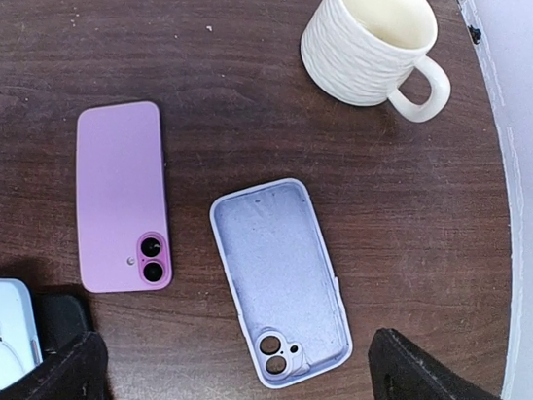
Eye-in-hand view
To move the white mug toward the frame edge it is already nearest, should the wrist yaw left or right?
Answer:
Left
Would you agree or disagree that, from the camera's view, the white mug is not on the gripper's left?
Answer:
Agree
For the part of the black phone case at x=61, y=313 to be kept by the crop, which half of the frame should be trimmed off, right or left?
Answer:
Right
